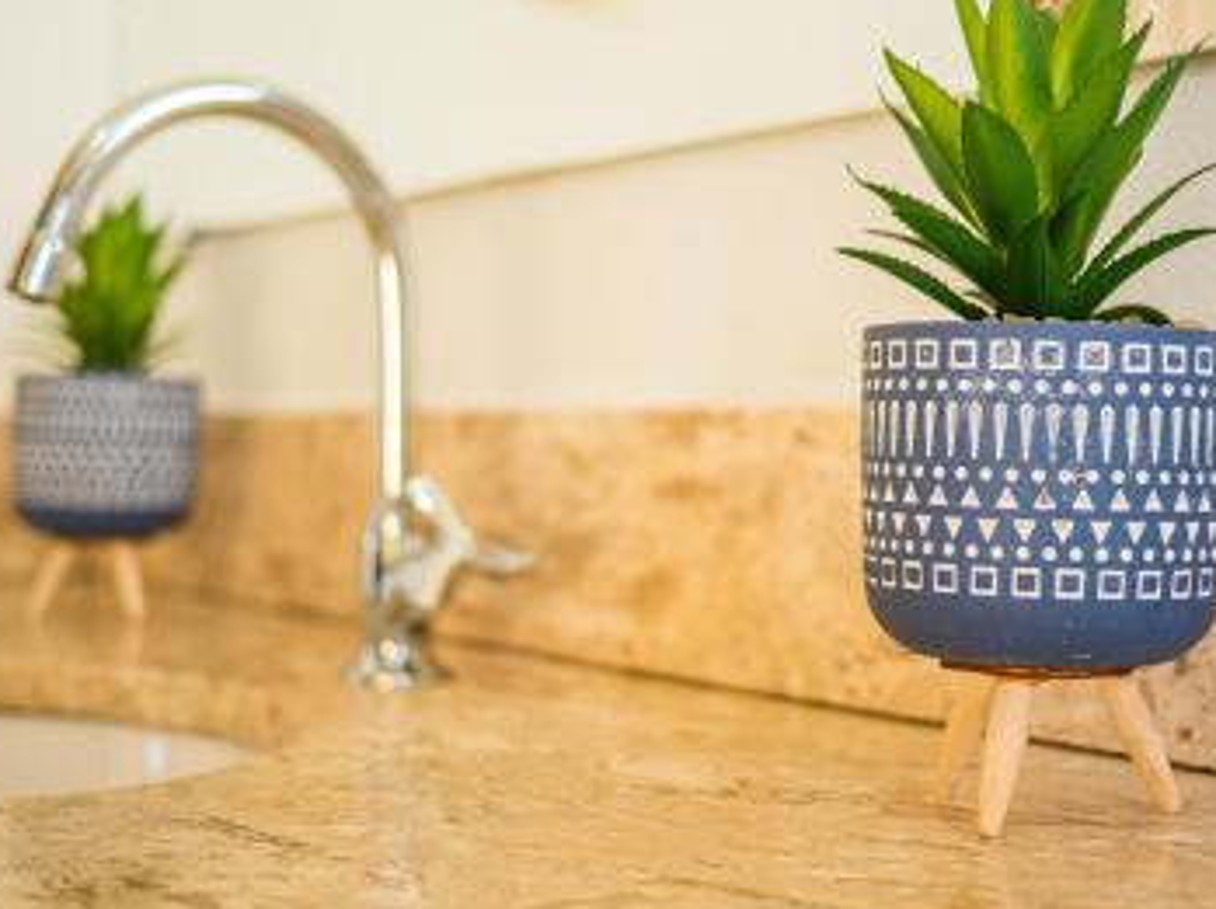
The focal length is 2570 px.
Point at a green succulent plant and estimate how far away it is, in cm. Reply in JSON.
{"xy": [1033, 158], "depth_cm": 77.7}
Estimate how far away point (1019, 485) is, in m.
0.75
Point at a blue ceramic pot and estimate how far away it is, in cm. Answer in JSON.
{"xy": [1047, 489], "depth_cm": 75.3}
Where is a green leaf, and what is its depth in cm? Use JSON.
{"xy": [1113, 161], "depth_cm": 77.4}
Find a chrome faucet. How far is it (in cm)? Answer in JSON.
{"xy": [409, 499], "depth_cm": 111.1}
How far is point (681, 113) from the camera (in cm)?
109.5
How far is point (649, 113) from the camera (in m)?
1.11
